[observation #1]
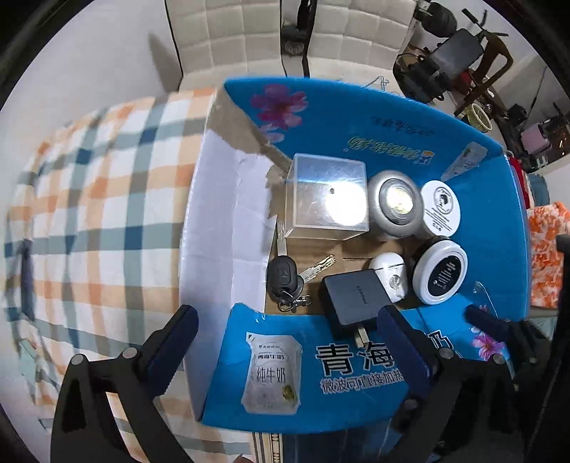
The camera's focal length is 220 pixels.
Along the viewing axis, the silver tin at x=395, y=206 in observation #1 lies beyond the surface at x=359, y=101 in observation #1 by 1.3 inches.
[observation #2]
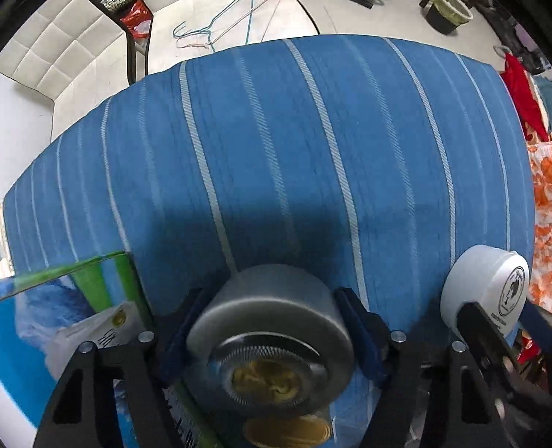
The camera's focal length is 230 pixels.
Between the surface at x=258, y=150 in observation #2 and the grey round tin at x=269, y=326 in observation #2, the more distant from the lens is the surface at x=258, y=150 in observation #2.
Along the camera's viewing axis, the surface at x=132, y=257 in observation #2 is 4.6 inches out.
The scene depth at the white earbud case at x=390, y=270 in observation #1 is 8.1 inches.
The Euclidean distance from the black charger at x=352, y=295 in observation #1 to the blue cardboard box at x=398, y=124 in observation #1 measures 6.5 inches.
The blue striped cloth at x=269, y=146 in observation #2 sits 4.2 inches from the camera.
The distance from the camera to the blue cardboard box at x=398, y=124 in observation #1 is 6.4 inches.
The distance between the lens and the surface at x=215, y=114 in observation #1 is 5.1 inches.
